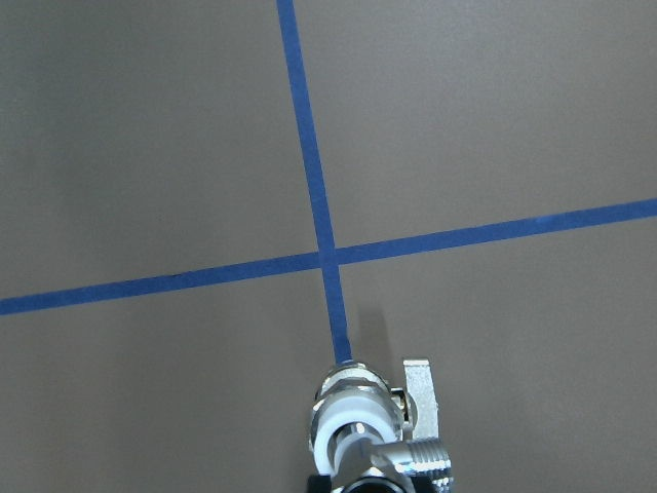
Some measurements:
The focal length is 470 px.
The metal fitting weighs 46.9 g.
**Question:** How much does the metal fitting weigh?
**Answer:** 46.9 g

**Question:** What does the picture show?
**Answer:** A shiny metal fitting with a white ring and a small pale lever stands on a grey surface marked with crossing blue lines.

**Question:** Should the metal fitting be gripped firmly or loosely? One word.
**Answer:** Firmly

**Question:** Please compute the straight-line distance between the point seen at (413, 452) and the little white side handle seen at (419, 386). A rough figure will do.
**Answer:** 7 centimeters

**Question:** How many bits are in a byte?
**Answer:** Eight bits

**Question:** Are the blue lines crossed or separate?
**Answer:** The blue lines are crossed.

